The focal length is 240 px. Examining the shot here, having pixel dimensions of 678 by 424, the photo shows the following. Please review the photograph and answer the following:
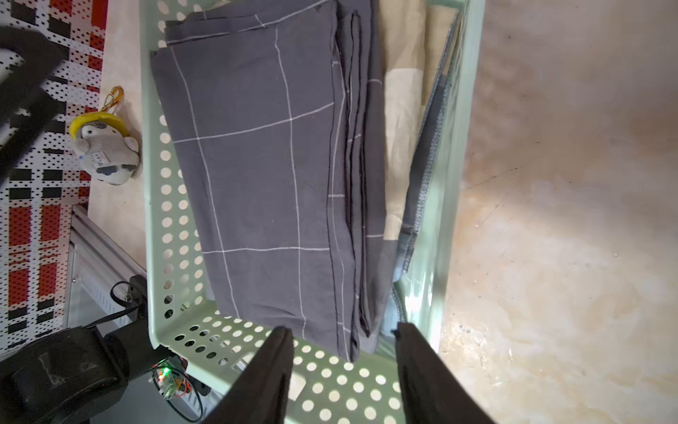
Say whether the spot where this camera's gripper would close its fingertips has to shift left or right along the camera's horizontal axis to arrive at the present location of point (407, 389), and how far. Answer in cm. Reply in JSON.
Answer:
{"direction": "right", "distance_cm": 2.4}

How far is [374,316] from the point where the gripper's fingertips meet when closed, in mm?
97

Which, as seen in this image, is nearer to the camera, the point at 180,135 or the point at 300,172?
the point at 300,172

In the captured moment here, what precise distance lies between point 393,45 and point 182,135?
0.589 feet

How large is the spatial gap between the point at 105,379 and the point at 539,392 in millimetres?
414

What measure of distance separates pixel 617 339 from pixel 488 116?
163mm

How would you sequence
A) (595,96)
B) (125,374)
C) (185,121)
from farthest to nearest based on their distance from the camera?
(125,374) → (185,121) → (595,96)

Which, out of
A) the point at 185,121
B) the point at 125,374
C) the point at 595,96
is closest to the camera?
the point at 595,96

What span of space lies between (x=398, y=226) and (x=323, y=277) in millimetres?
65

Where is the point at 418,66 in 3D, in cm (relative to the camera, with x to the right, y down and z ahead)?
(4.9, -8.2, 14.5)

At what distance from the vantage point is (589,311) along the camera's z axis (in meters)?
0.162

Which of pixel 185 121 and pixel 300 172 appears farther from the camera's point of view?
pixel 185 121

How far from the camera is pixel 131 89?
35.1 centimetres

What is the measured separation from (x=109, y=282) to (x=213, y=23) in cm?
45.1

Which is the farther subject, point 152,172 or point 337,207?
point 152,172

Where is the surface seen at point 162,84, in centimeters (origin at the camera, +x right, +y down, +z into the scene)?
(-14.2, -9.4, 19.1)

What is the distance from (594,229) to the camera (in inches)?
6.20

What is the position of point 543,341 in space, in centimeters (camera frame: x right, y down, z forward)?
(15.0, 8.9, 17.3)

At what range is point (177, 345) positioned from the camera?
0.725 feet

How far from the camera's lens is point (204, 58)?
18.2 centimetres

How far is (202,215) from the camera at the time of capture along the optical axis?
0.711 ft

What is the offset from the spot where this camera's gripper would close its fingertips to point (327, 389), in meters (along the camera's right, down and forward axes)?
(-0.009, 0.080, 0.090)

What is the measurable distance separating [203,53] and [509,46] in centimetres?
22.4

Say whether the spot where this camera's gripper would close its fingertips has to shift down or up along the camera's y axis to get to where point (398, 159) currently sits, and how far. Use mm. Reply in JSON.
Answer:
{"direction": "up", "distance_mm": 82}

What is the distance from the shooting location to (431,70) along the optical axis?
0.157m

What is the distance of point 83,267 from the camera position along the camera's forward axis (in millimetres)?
450

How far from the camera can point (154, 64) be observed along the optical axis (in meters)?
0.187
